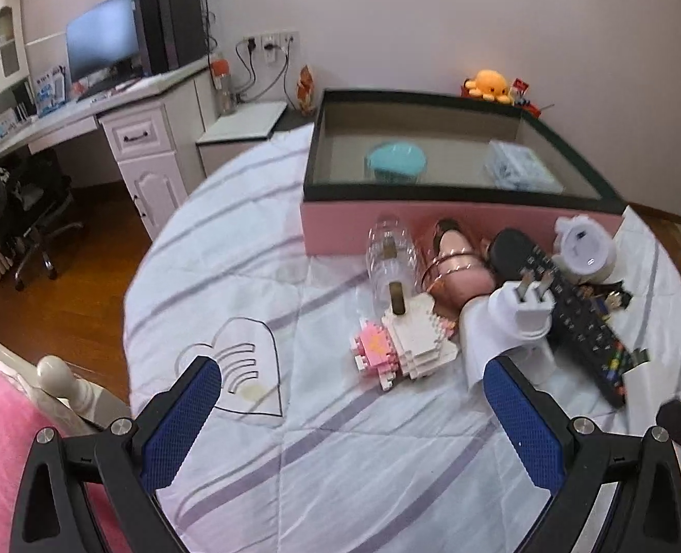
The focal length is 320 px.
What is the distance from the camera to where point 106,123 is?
81.7cm

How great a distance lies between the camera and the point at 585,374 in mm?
154

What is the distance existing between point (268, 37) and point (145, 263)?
132.6cm

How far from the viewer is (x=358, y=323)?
0.189 metres

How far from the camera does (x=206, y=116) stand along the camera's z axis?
112.5 centimetres

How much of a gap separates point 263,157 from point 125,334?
240 mm

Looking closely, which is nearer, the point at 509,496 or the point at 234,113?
the point at 509,496

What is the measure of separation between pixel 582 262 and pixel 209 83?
1.420m

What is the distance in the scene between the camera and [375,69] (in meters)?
1.176

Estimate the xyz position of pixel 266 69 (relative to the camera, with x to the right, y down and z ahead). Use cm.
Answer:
(-33.9, -92.3, 117.8)

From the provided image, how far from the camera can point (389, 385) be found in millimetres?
159

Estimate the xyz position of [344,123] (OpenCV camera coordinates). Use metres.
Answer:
(0.005, -0.197, 0.377)

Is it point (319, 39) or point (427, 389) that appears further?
point (319, 39)

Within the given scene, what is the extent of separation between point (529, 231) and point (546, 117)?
5.154 feet

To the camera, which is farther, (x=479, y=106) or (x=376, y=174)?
(x=479, y=106)

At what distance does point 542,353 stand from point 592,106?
1.835 meters

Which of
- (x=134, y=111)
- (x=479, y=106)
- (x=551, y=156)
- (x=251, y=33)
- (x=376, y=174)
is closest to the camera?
(x=376, y=174)

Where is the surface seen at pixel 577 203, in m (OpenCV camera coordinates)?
(0.187, -0.057, 0.195)

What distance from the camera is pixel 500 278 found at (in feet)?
0.562

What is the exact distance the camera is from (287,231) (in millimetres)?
247

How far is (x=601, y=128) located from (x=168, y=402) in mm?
2072

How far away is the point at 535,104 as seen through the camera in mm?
1191

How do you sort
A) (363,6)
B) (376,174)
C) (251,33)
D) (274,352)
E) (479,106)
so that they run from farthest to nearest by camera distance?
(251,33) > (363,6) > (479,106) > (376,174) > (274,352)
